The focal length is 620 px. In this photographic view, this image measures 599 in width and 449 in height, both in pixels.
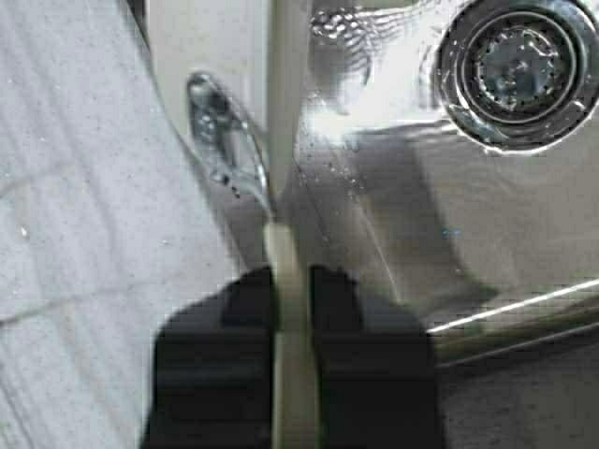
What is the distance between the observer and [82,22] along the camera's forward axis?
35.9cm

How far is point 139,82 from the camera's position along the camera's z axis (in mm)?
357

